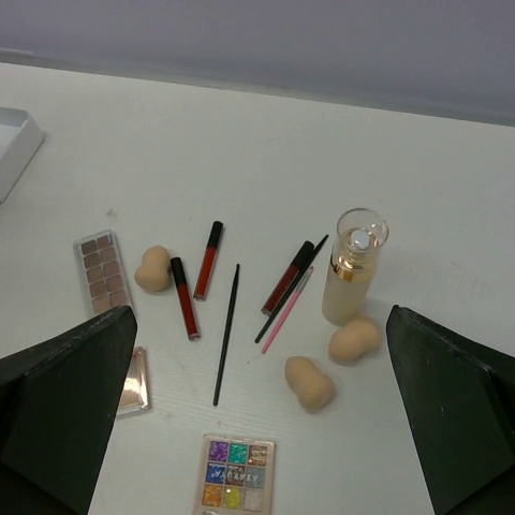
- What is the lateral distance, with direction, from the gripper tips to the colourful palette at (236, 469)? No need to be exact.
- Left: 21 millimetres
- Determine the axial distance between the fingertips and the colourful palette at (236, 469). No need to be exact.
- Approx. 27 millimetres
